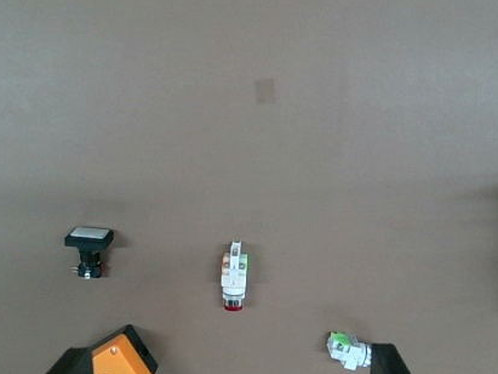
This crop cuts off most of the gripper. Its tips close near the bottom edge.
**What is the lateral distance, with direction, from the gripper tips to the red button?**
2.6 centimeters to the left.

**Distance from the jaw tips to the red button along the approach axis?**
Approximately 39.5 centimeters.

